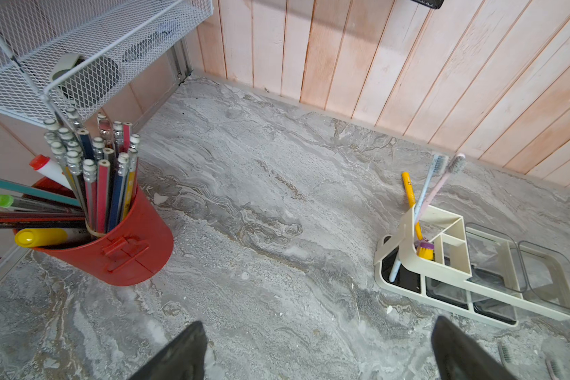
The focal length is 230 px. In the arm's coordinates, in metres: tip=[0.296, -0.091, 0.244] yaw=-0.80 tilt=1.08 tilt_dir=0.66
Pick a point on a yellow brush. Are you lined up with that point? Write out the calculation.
Yellow brush: at (408, 191)
Going straight down, the gripper lands at: (280, 352)
Gap right in the image ≈ 0.221 m
Gap up in the image ≈ 0.248 m
Image right, in the arm's axes = (cos(yaw), sin(yaw)) = (cos(-0.80), sin(-0.80)) = (0.697, -0.717)
Image up, in the arm's axes = (-sin(yaw), cos(yaw)) = (0.717, 0.697)
Move = gap right × image right + gap up × image up = 0.221 × (0.697, -0.717) + 0.248 × (0.717, 0.697) = (0.332, 0.014) m
Goal = tip + move = (0.296, -0.091) + (0.332, 0.014) = (0.628, -0.077) m
Distance to move = √(0.332² + 0.014²) = 0.332 m
Lined up (within 0.02 m)? 0.332 ≥ 0.02, so no
